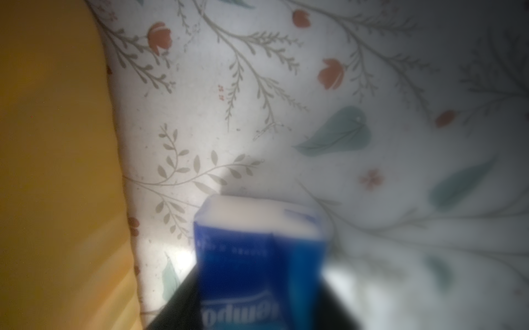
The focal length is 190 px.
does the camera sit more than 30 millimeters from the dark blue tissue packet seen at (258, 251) Yes
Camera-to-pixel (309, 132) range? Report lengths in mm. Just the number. 87
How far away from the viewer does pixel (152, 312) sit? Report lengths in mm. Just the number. 117
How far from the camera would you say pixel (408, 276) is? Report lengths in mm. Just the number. 100
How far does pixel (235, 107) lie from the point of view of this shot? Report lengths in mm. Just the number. 87
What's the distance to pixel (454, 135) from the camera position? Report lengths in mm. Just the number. 83
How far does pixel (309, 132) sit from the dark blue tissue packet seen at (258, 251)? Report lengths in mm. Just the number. 53
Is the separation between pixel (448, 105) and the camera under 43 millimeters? No
